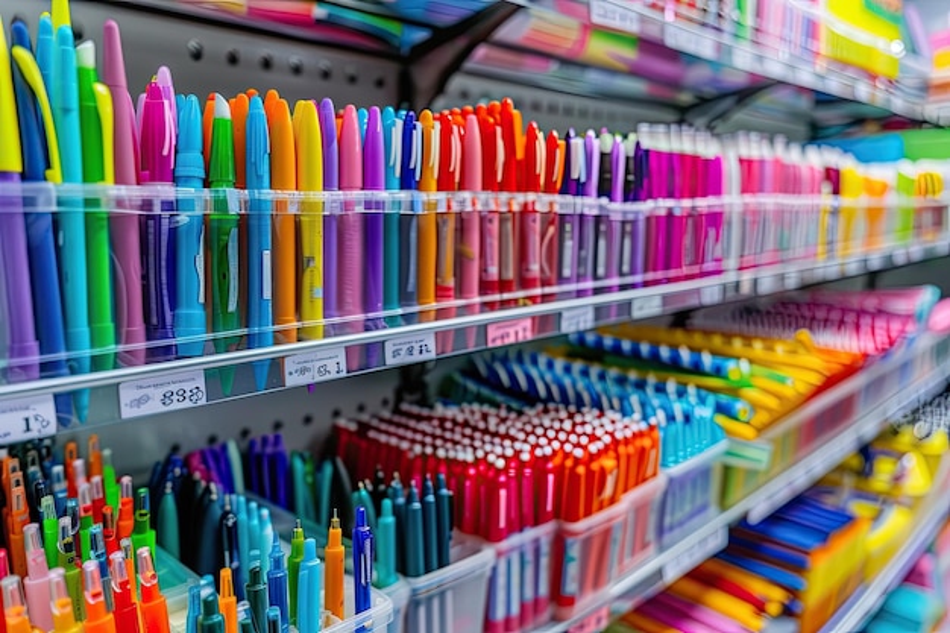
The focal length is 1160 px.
Can I get the width of the purple pen @ (372, 228), in mm? -> Approx. 10 mm
Tell me how long the purple pen @ (372, 228) is, end to end. (Unit: mm) -> Approx. 137 mm
the orange pen @ (283, 219), width
(Unit: mm) -> Approx. 14 mm
What's the minimum gripper opening that fits around the blue pen @ (73, 217), in mm? -> Approx. 10 mm
Can you estimate how long the orange pen @ (283, 219) is, in mm? -> Approx. 123 mm
